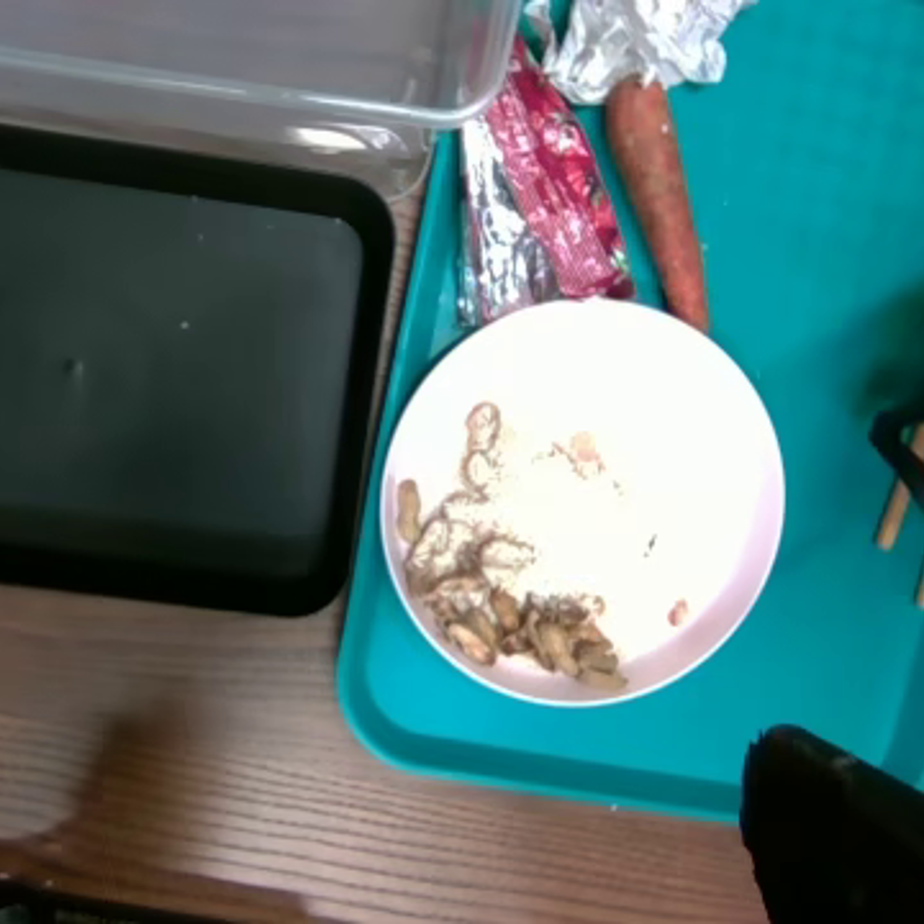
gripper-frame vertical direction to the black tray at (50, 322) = down
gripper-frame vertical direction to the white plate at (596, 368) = down
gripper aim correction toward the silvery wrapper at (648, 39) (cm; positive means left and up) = -12.5, 7.9
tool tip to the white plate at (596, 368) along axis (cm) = 29.3
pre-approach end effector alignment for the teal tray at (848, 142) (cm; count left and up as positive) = -23.4, 3.7
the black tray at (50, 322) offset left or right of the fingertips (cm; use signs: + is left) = 13.6
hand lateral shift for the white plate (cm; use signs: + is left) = -11.3
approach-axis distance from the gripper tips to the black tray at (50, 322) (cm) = 29.4
